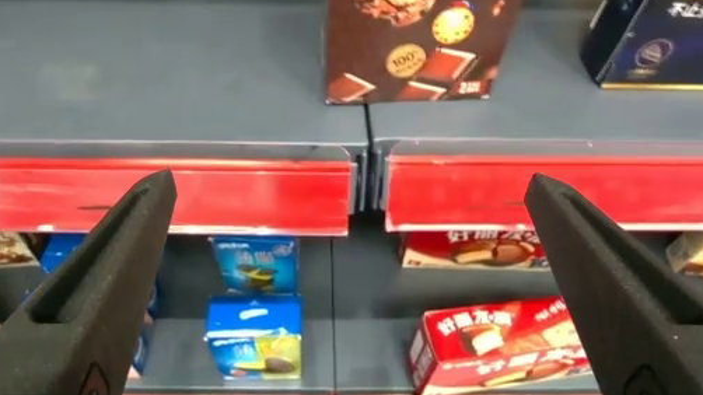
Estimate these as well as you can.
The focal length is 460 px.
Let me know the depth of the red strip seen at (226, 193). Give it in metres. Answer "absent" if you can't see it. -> 0.238
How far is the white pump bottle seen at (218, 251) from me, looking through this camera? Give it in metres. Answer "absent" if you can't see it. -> absent
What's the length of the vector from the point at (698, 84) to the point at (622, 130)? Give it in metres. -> 0.073
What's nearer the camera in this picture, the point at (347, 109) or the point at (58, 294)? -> point at (58, 294)
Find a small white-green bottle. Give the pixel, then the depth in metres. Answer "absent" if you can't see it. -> absent
